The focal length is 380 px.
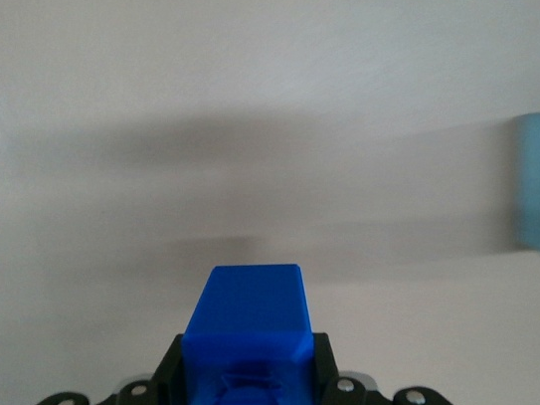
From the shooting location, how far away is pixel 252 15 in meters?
0.24

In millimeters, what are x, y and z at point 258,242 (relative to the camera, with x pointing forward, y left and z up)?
(280, 9, -29)

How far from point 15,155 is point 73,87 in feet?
0.21

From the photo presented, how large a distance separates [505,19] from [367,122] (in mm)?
108

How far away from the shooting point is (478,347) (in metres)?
0.30

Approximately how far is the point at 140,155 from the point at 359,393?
0.714 feet

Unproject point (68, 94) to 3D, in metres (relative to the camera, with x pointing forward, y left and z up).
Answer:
(0.257, 0.134, 0.072)

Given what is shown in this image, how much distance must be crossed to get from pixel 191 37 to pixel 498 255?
0.873 feet

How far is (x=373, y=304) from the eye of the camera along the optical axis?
29.0 cm

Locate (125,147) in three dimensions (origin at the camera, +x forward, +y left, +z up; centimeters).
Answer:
(26.5, 9.9, 3.7)

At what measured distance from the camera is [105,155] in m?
0.27

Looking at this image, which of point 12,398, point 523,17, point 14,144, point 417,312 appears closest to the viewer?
point 523,17

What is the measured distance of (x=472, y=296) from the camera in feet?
0.94

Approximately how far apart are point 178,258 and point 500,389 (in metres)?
0.28

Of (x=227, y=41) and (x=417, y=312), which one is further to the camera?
(x=417, y=312)

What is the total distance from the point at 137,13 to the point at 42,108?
0.09 metres

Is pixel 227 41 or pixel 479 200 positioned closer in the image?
pixel 227 41

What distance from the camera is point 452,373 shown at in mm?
303

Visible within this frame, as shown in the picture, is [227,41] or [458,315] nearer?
[227,41]

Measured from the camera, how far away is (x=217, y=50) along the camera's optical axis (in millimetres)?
250

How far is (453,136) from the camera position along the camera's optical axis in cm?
26.0

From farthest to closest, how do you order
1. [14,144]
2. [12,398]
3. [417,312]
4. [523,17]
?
1. [12,398]
2. [417,312]
3. [14,144]
4. [523,17]

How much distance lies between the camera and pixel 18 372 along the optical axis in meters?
0.31
